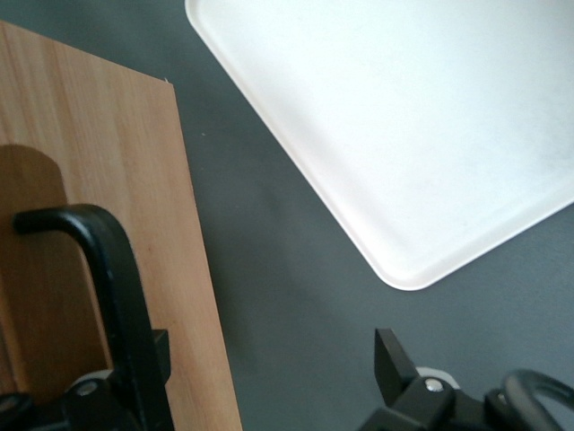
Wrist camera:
Tell me the distance from the viewpoint to the point at column 256, row 300. Use metres.
0.403 metres
Give me the depth of the point at column 511, row 51. Use metres.
0.289 metres
If you measured straight from the point at column 334, row 165 to the point at column 462, row 405 with a ruler, what would you get in metres?
0.274 metres
Estimate the camera's range to the point at column 334, row 165. Use metres.
0.347 metres
distance camera the point at column 462, row 405
Use metres.
0.094 metres
